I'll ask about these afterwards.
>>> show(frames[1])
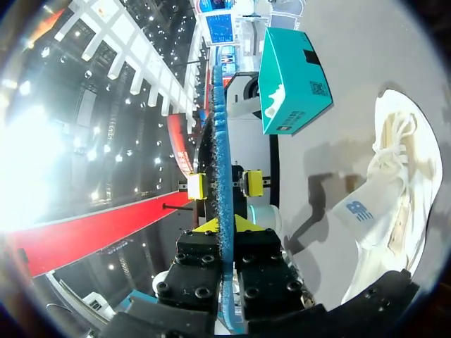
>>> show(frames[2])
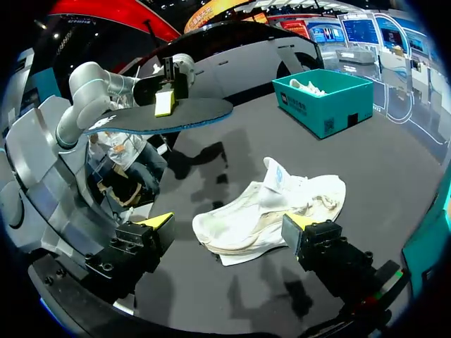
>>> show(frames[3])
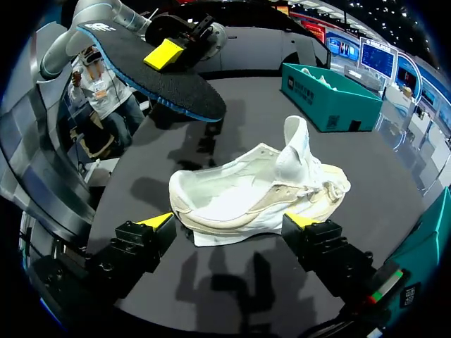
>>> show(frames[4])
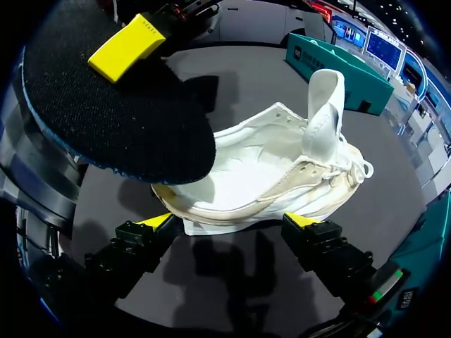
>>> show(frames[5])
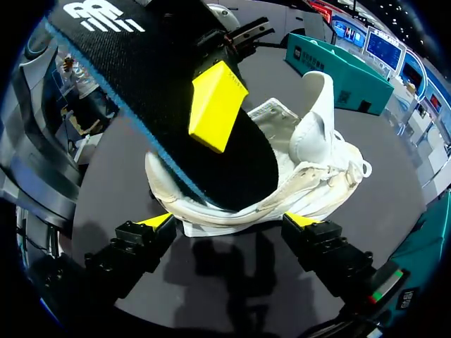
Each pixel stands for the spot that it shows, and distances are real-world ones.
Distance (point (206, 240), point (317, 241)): 0.14 m.
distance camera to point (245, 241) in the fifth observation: 0.17 m.
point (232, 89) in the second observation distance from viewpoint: 2.34 m.
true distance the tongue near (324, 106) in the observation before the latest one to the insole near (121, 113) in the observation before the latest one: 0.10 m.
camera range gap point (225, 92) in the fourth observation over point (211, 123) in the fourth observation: 0.06 m.
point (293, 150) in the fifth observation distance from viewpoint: 0.09 m.
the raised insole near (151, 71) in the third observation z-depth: 0.10 m.
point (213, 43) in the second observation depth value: 1.90 m.
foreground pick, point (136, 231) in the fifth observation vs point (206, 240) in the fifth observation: Point (136, 231) in the fifth observation.
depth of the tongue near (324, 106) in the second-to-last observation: 0.07 m.
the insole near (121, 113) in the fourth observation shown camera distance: 0.05 m.
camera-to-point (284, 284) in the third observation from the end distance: 0.15 m.
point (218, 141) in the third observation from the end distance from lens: 0.38 m.
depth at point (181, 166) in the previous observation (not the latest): 0.07 m.
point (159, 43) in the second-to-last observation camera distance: 0.06 m.
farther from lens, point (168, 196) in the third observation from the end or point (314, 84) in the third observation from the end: Point (314, 84) in the third observation from the end.
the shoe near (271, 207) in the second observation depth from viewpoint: 0.18 m.
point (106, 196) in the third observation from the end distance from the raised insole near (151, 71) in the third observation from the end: 0.34 m.
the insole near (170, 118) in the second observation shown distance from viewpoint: 0.16 m.
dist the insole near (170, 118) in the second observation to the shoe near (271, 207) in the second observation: 0.17 m.
